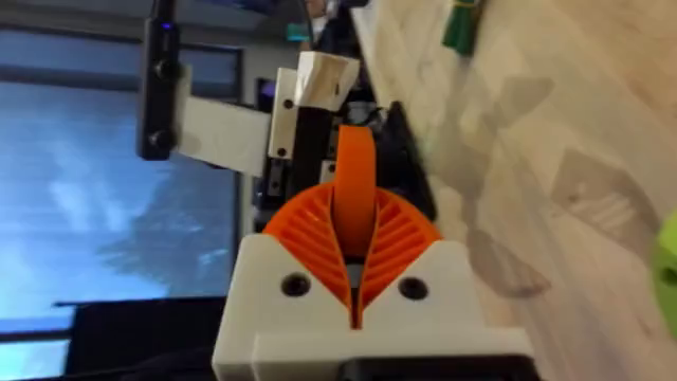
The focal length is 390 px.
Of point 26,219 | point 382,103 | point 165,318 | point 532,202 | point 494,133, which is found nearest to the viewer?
point 532,202

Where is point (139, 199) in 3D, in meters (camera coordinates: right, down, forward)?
(-1.146, 0.081, 2.172)

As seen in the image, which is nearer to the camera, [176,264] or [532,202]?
[532,202]

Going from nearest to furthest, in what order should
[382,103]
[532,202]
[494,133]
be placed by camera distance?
[532,202] → [494,133] → [382,103]

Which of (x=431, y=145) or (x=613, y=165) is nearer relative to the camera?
(x=613, y=165)

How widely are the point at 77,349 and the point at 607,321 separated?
135.3 cm

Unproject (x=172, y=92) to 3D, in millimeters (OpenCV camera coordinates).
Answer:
(-145, -79, 330)

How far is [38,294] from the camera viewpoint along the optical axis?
1926mm

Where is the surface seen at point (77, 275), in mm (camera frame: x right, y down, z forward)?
(-1372, 469, 1997)

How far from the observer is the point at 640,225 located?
217mm

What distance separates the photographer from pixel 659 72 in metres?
0.211

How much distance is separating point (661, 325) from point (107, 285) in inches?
92.58

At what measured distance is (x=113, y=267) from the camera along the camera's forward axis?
205.9 cm

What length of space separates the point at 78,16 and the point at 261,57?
1091 mm

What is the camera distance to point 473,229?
377 mm

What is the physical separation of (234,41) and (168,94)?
2555mm

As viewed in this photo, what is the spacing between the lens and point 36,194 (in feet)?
6.620

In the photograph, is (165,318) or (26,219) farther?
(26,219)

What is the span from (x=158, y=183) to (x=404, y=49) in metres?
2.035

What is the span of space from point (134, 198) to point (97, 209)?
0.186 metres

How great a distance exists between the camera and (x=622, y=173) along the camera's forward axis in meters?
0.229

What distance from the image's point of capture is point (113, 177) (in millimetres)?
2155

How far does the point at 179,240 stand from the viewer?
7.181ft
